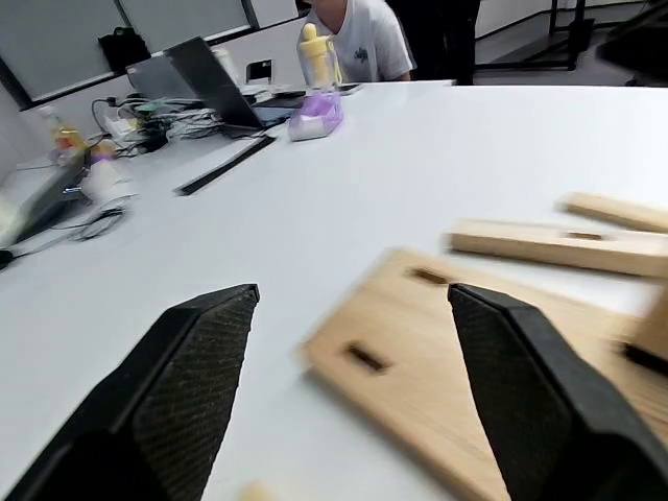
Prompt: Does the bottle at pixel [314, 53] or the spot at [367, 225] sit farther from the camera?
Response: I think the bottle at pixel [314, 53].

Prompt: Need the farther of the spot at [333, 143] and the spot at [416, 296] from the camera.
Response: The more distant is the spot at [333, 143].

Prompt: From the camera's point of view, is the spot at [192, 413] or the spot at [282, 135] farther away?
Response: It's the spot at [282, 135].

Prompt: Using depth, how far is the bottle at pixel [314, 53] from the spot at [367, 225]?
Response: Best guess: 658 millimetres.

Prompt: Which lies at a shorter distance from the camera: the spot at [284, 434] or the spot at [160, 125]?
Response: The spot at [284, 434] is closer.

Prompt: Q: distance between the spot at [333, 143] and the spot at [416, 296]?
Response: ~503 millimetres

